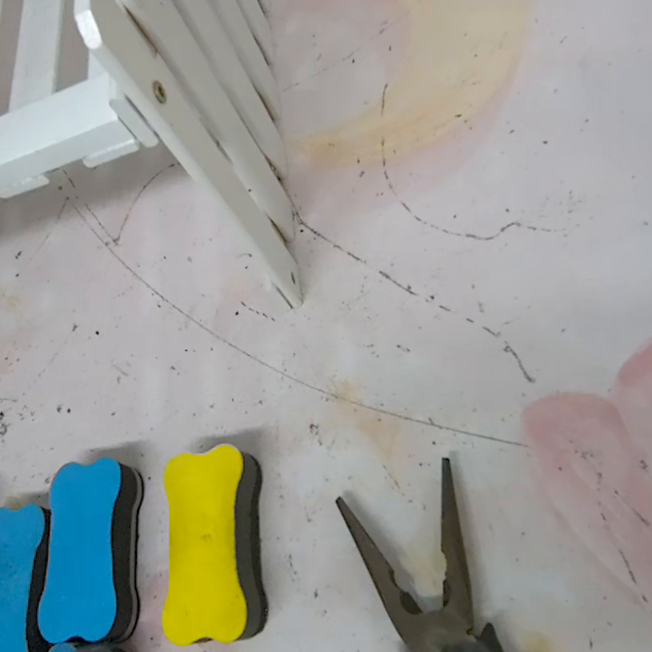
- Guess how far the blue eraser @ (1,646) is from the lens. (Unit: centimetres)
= 28.3
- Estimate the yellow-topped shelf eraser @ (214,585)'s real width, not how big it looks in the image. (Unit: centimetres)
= 3.6
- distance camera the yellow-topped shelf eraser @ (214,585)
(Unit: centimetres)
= 25.4
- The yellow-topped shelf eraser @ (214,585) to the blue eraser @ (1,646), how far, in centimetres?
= 10.6
